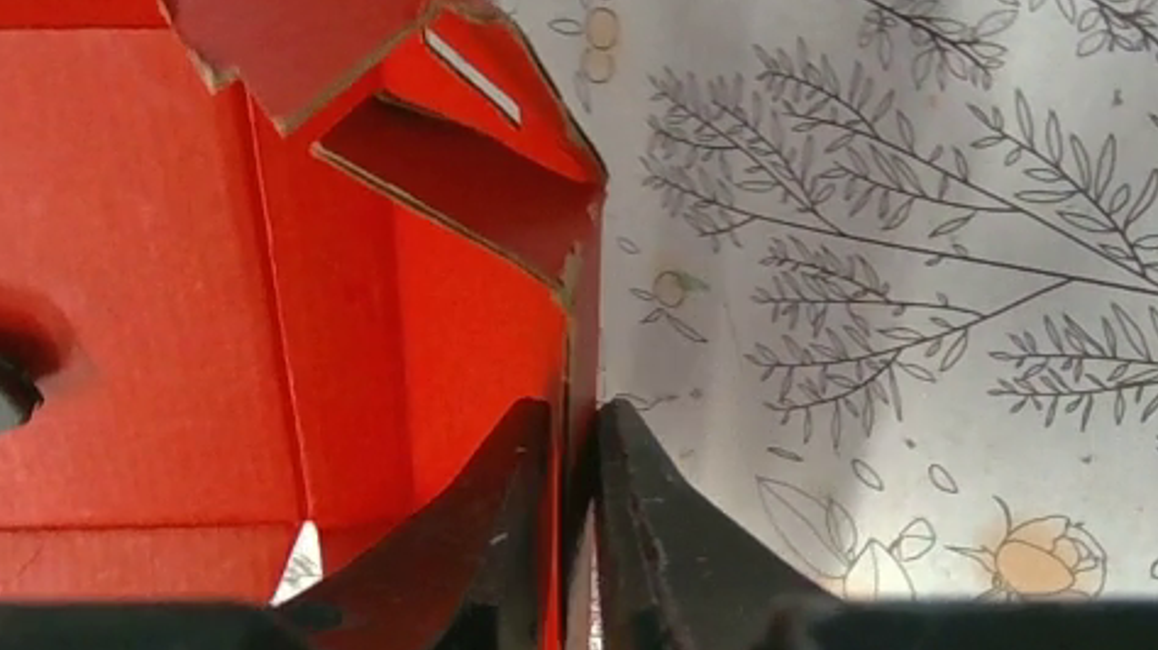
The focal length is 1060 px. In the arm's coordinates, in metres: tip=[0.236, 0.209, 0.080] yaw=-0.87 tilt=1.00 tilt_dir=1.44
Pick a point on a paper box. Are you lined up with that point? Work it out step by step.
Paper box: pixel (211, 169)
Spot straight below the gripper: (855, 330)
Gap right in the picture ≈ -0.068 m
Gap up in the picture ≈ 0.033 m
Picture right, in the arm's axes = (cos(yaw), sin(yaw)) = (cos(-0.87), sin(-0.87)) = (0.645, -0.764)
Picture up, in the arm's axes = (-sin(yaw), cos(yaw)) = (0.764, 0.645)
Move = gap right × picture right + gap up × picture up = -0.068 × (0.645, -0.764) + 0.033 × (0.764, 0.645) = (-0.019, 0.073) m
New position = tip + move = (0.236, 0.209) + (-0.019, 0.073) = (0.217, 0.282) m
Distance to move = √((-0.019)² + 0.073²) = 0.075 m
Lined up (within 0.02 m)? 0.075 ≥ 0.02, so no
